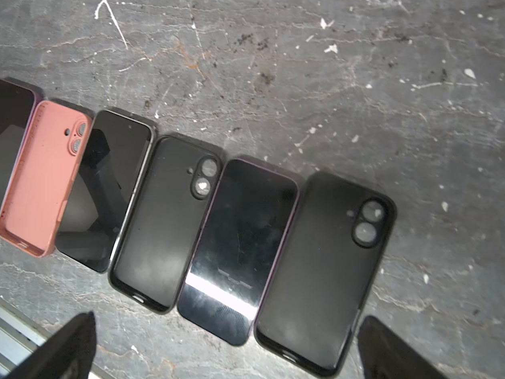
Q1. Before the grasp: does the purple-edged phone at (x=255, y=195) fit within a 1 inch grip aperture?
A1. no

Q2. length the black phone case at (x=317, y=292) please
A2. I make the black phone case at (x=317, y=292) about 6.0 inches.

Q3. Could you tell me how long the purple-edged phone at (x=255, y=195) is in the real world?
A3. Somewhere around 5.7 inches.

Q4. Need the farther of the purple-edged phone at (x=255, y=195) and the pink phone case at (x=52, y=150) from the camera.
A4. The pink phone case is further.

